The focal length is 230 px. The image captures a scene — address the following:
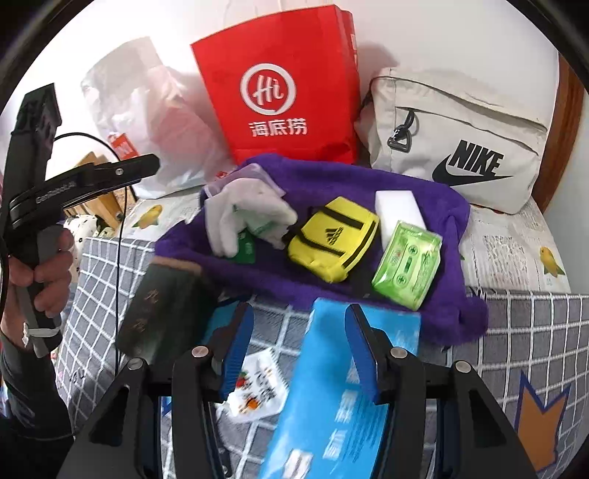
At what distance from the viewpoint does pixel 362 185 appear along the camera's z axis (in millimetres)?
312

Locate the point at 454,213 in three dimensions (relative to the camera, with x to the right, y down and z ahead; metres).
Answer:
(0.191, -0.046, 0.230)

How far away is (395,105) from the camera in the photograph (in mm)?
249

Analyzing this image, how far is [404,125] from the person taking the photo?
0.253 m

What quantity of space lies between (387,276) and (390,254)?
0.86 inches

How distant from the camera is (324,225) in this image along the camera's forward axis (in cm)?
26.1

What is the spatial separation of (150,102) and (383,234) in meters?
0.397

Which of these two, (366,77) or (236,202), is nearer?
(236,202)

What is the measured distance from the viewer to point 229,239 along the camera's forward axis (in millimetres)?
251

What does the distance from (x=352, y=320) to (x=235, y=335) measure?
0.056m

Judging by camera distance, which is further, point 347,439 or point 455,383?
point 347,439

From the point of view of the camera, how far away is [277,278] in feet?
0.705

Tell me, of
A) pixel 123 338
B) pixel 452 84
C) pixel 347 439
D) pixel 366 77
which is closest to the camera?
pixel 347 439

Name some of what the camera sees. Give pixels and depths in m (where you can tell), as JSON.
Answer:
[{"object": "white foam block", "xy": [398, 210], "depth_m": 0.248}, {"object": "green wrapped tissue pack", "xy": [409, 264], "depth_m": 0.196}, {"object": "grey checked cover", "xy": [534, 332]}, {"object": "blue pack", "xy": [342, 398], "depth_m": 0.125}, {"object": "black logo", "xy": [456, 178], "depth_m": 0.254}, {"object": "white fabric glove", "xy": [236, 217], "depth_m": 0.262}]

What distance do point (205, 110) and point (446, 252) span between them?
1.597 feet

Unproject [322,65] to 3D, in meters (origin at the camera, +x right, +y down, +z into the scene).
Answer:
(0.029, -0.236, 0.217)

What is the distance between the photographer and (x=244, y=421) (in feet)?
0.537

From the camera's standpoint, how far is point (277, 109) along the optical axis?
0.943ft
